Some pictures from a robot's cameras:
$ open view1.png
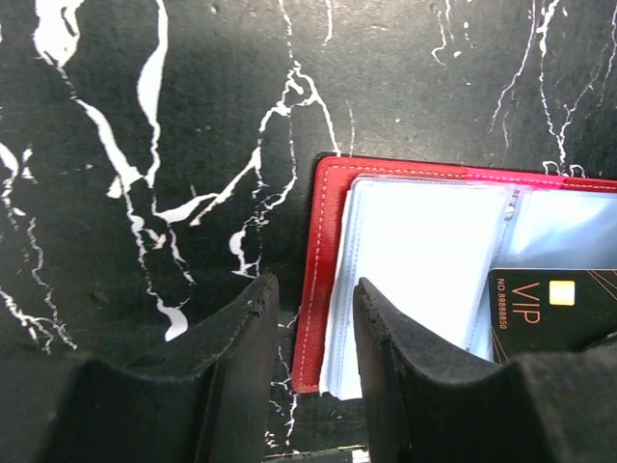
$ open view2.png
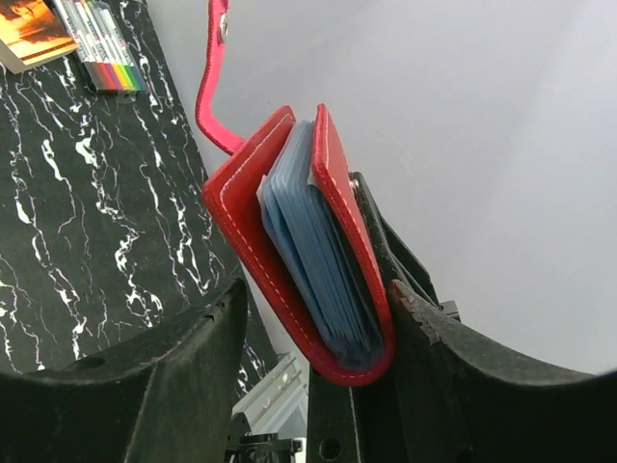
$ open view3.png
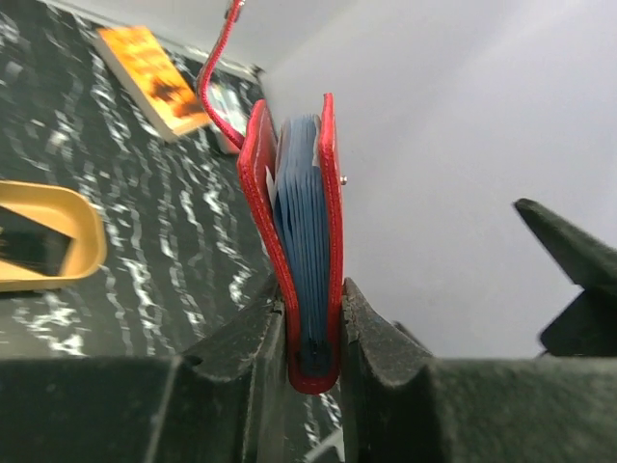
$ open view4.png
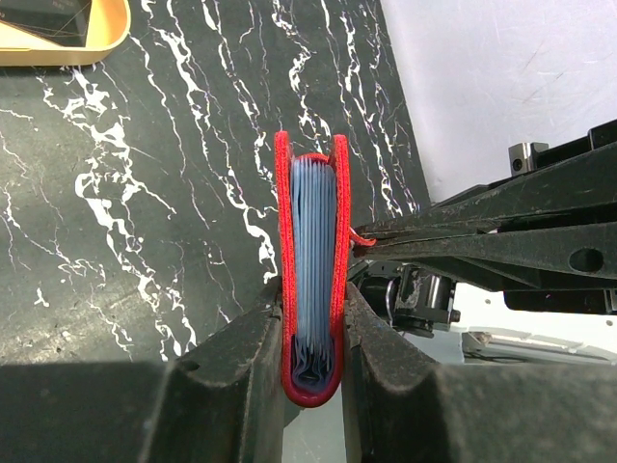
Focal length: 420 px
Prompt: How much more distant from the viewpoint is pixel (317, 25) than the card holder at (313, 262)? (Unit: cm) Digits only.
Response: 45.3

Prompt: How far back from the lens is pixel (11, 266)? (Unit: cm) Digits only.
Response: 31.9

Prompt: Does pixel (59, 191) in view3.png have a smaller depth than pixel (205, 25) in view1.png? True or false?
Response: false

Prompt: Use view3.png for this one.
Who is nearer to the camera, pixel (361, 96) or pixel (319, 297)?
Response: pixel (319, 297)

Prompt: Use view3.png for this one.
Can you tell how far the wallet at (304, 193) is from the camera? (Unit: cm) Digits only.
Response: 10.7

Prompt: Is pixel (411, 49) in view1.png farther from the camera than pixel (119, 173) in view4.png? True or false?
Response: false

